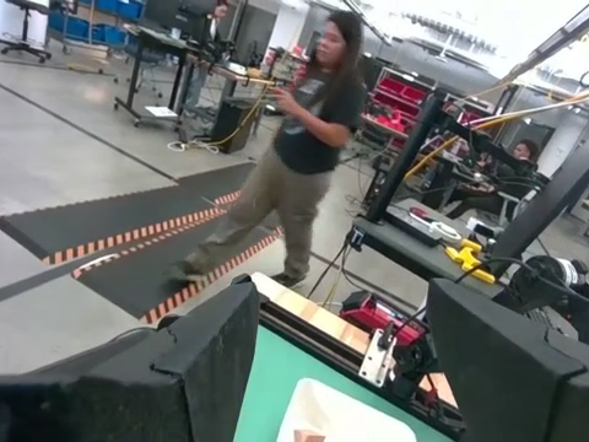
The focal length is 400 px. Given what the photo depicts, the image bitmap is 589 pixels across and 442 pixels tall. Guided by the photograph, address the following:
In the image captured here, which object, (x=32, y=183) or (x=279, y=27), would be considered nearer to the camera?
(x=32, y=183)

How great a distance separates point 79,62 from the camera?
5.283 meters

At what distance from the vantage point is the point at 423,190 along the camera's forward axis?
11.267ft

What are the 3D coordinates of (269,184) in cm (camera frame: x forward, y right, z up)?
(208.0, -12.8, 18.7)

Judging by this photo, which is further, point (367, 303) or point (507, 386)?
point (367, 303)

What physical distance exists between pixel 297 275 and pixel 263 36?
3.950 m

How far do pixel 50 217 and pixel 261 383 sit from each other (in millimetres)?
2131

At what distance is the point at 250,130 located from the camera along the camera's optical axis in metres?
4.944

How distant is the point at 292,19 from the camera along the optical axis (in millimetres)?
5233

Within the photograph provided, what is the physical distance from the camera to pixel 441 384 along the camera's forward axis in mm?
827

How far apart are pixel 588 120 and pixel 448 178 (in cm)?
213.0

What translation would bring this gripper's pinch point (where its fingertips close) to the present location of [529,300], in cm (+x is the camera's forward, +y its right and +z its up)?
(43.7, 31.9, -9.2)

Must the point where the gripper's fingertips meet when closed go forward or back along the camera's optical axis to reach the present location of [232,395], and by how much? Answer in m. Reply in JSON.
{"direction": "back", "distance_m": 0.027}

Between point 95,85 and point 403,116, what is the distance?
3809 mm

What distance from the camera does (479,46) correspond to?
15.111 feet

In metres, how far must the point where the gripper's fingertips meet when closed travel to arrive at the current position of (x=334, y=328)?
0.814

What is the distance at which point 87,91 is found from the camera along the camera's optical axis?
15.135 ft

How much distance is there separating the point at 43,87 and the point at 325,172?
368.1 cm

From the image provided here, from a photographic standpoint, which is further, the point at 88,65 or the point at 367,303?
the point at 88,65

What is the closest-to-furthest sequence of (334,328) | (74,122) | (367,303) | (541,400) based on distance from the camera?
1. (541,400)
2. (334,328)
3. (367,303)
4. (74,122)

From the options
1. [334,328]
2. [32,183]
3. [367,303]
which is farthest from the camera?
[32,183]

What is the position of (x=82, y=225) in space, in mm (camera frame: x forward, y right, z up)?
(2356, -1234, -26)

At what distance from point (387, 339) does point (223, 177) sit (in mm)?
3136

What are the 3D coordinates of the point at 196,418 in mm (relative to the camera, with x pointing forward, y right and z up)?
(63, -15, -31)

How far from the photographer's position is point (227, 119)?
4.496 m

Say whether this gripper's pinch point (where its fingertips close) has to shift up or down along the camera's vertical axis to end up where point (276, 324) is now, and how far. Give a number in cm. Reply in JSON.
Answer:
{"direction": "down", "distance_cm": 19.4}

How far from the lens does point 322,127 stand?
1868 millimetres
